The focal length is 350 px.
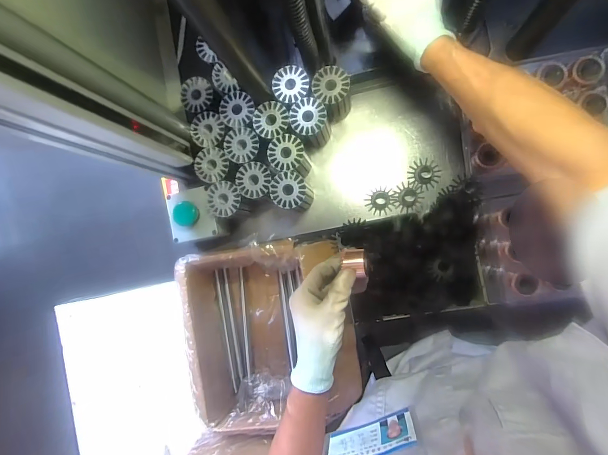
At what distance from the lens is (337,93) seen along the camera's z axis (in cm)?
48.9

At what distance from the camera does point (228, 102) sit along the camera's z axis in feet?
1.687

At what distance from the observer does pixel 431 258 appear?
537mm

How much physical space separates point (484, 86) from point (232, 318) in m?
0.563

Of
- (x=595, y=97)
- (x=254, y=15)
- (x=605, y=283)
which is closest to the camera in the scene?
(x=605, y=283)

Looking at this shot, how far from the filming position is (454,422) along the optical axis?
32.8cm

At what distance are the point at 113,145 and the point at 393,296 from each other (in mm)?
449

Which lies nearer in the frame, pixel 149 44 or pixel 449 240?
pixel 449 240

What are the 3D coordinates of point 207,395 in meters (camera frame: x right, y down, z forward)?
(-0.164, 0.286, 0.600)

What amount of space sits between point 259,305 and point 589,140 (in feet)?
1.832

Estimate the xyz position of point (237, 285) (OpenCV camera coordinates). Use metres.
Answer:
(-0.130, 0.115, 0.693)

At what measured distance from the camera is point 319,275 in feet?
1.407

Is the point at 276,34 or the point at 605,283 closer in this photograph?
the point at 605,283

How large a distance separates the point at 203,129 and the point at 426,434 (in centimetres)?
47.0

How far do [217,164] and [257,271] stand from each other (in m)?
0.250

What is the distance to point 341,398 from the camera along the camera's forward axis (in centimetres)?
56.7

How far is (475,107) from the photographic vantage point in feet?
1.217

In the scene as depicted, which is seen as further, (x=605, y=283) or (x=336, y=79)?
(x=336, y=79)

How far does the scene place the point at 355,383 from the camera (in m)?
0.582

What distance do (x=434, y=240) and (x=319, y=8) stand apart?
34.2cm

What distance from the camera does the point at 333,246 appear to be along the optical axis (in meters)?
0.596

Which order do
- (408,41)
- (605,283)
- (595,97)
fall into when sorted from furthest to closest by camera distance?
1. (595,97)
2. (408,41)
3. (605,283)

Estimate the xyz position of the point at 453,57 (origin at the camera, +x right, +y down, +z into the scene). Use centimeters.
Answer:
(15.8, -18.1, 37.3)
